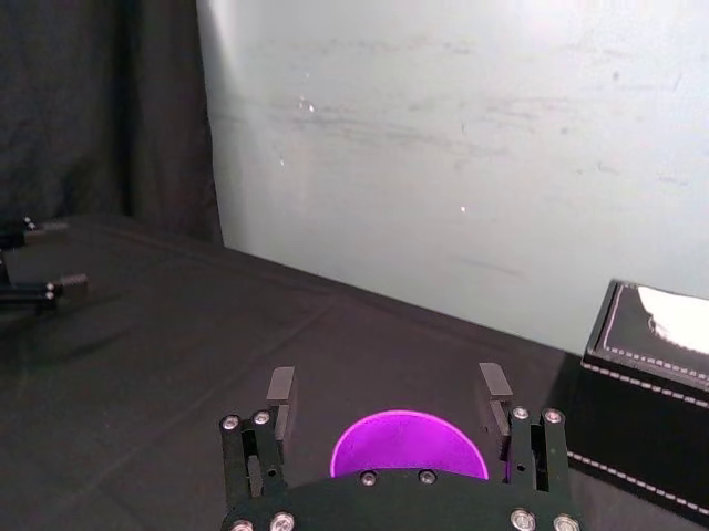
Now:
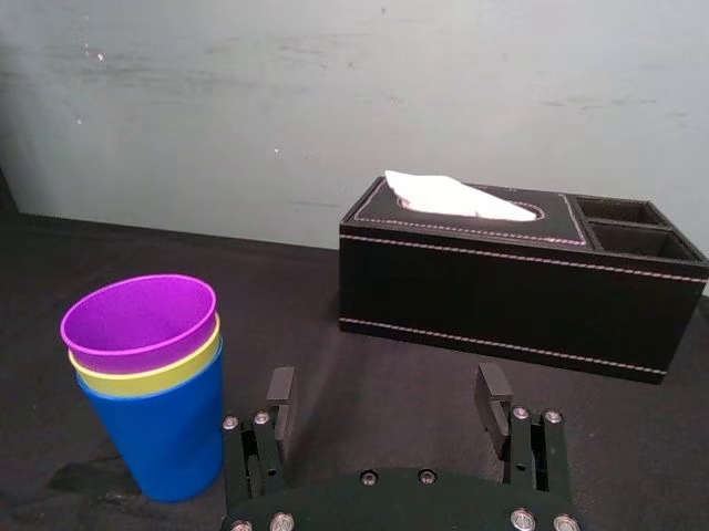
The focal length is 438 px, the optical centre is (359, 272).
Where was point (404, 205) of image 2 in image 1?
[659, 331]
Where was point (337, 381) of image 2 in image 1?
out of view
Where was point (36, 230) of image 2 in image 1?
[243, 269]
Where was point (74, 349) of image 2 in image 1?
hidden
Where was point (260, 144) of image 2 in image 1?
[448, 201]
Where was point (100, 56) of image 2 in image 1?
[311, 108]
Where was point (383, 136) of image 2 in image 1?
[590, 209]
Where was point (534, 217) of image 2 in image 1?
out of view
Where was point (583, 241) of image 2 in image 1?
out of view
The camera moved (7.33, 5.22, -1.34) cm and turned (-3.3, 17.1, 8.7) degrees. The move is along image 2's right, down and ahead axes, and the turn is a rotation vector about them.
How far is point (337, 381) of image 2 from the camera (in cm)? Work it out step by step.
Same point in image 1: out of view, so can't triangulate
Depth by eye: about 30.6 cm
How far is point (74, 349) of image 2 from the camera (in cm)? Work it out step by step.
Same point in image 1: hidden, so can't triangulate
Depth by eye: about 17.1 cm
